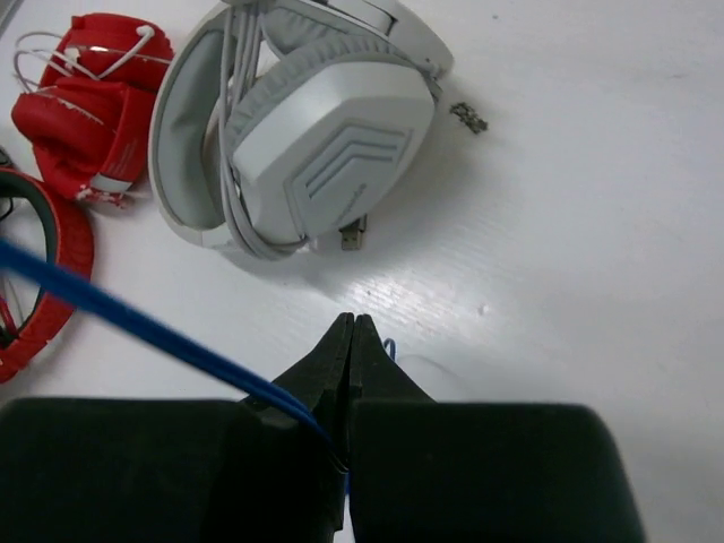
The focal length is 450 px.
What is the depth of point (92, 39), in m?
0.311
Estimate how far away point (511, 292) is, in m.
0.244
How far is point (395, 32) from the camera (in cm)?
21.4
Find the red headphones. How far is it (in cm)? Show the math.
Location: (86, 115)
Edge pixels: (35, 91), (150, 120)
Span in the image = sqrt((150 - 35)^2 + (120 - 91)^2) = 119 px
Physical span ≈ 8.0 cm
Distance from the camera = focal length * physical span / span in the image = 450 * 8.0 / 119 = 30.3 cm
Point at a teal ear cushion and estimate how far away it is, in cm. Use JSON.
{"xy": [310, 59], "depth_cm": 19.1}
